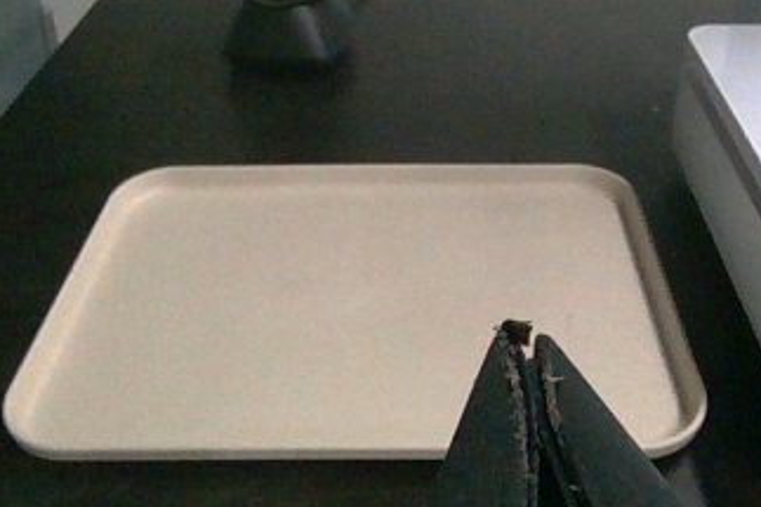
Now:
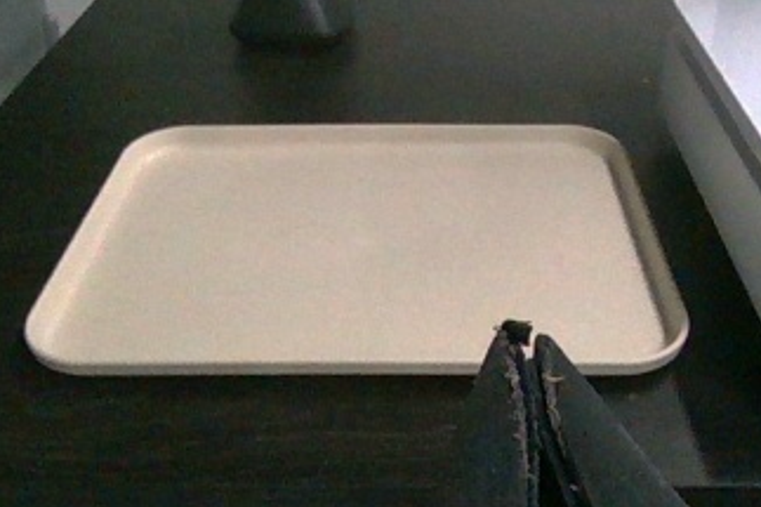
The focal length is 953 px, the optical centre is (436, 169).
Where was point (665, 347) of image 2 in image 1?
[682, 429]
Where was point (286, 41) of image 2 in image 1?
[281, 65]
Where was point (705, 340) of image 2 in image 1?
[724, 421]
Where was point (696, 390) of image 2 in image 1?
[715, 477]
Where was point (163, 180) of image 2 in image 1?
[151, 231]
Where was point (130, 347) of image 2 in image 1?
[116, 425]
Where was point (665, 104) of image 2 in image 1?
[678, 143]
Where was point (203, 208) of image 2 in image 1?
[194, 260]
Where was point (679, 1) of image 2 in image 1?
[692, 34]
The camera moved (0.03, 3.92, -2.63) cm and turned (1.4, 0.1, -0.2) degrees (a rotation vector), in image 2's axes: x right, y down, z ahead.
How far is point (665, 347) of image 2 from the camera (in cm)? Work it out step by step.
Same point in image 1: (682, 429)
Lens distortion: small
With the camera's turn undone = (682, 429) rotated by (-1.4, -0.1, 0.2) degrees = (681, 455)
Disparity in y = 455 - 347 = 108 px
Pixels from centre = 455 - 169 = 286 px
Depth = (focal length * move down - pixels from centre * move ahead) / disparity = (953 * 3.92 - 286 * (-2.63)) / 108 = (3735.76 - (-752.18)) / 108 = 4487.94 / 108 = 41.6 cm
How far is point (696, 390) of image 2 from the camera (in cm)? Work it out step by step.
Same point in image 1: (715, 477)
Lens distortion: small
With the camera's turn undone = (715, 477) rotated by (-1.4, -0.1, 0.2) degrees = (714, 504)
Disparity in y = 504 - 390 = 114 px
Pixels from centre = 504 - 169 = 335 px
Depth = (focal length * move down - pixels from centre * move ahead) / disparity = (953 * 3.92 - 335 * (-2.63)) / 114 = (3735.76 - (-881.05)) / 114 = 4616.81 / 114 = 40.5 cm
